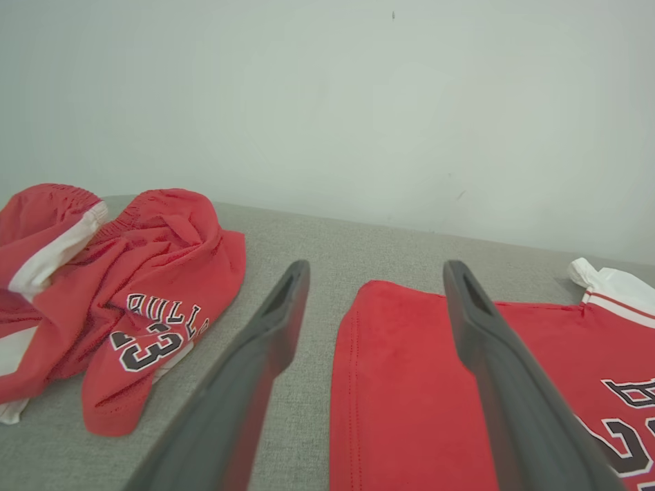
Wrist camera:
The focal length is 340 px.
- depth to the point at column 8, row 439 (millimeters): 195
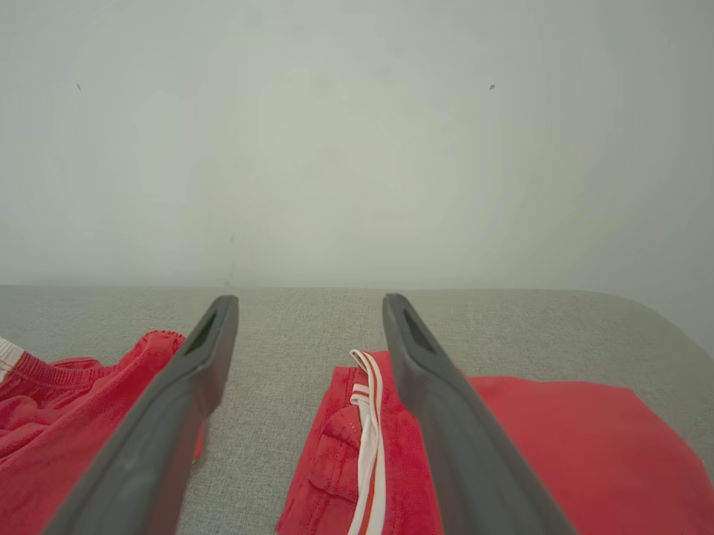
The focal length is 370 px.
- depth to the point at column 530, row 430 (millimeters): 225
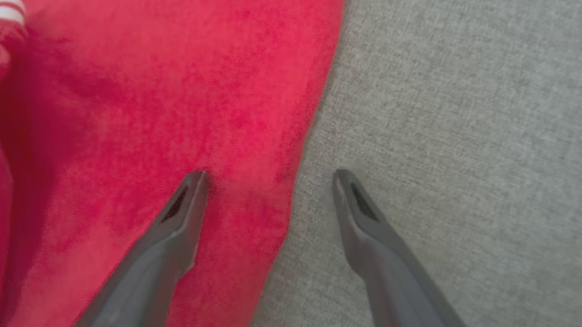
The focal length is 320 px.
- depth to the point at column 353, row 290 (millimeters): 100
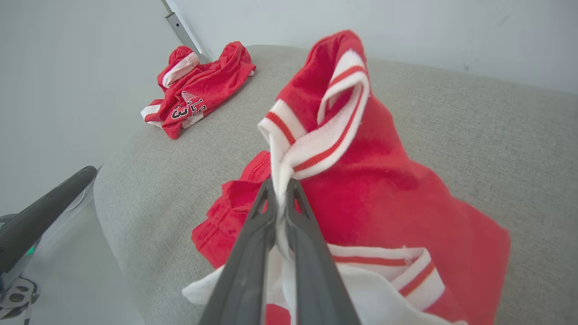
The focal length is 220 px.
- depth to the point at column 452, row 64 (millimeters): 421
